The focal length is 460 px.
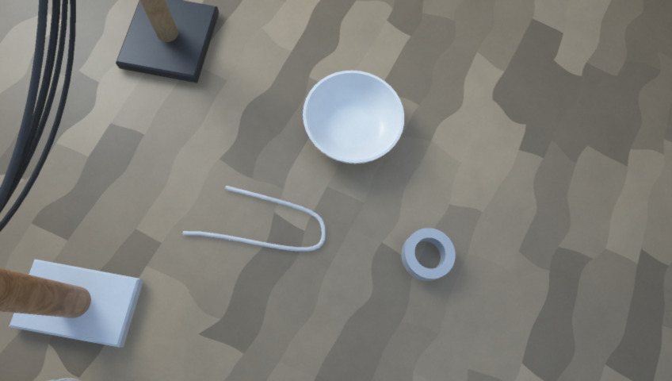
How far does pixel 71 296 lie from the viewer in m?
0.41

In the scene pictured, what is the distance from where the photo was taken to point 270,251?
0.48 metres

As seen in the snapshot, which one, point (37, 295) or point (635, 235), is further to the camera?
point (635, 235)

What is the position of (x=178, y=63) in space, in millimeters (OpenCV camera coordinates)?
(-179, -145, 527)

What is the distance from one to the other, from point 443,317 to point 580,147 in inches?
10.28

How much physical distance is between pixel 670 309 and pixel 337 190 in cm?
37.4

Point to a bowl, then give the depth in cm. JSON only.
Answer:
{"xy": [353, 117], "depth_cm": 53.1}

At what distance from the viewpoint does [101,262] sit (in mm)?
469

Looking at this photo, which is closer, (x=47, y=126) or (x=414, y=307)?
(x=414, y=307)

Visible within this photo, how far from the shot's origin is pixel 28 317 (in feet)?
1.43

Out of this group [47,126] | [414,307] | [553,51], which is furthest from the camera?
[553,51]

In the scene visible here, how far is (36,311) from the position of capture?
14.46 inches

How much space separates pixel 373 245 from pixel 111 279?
0.863 ft

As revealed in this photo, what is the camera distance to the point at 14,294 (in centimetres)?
32.8

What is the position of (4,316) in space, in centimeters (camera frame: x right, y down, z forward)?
(-32.1, 12.2, 44.8)

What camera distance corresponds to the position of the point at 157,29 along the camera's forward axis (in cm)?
51.4

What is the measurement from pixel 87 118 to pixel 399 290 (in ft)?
1.28

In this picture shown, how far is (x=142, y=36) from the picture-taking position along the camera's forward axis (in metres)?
0.54
